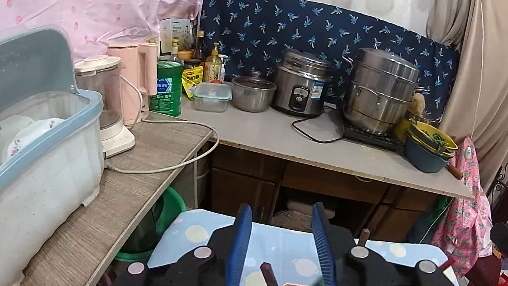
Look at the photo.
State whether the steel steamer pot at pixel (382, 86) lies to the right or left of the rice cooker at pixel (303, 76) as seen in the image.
Right.
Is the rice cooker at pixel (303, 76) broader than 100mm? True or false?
True.
